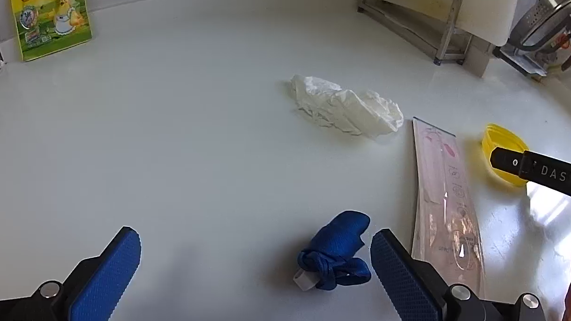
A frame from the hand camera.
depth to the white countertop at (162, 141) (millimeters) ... 218
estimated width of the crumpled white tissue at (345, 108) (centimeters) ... 3.7
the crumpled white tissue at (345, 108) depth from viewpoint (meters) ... 0.227
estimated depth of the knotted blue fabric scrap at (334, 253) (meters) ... 0.134
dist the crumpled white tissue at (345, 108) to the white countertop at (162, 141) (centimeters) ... 15.0
